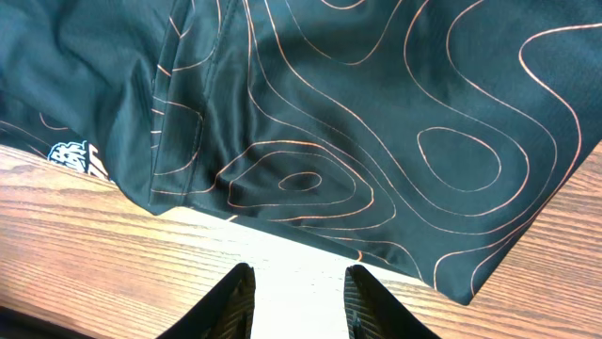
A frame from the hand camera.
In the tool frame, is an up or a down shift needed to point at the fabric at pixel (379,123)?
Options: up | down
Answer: up
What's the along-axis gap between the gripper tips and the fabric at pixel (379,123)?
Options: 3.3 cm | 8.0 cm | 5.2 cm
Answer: 8.0 cm
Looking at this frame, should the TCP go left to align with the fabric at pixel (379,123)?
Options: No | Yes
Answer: No
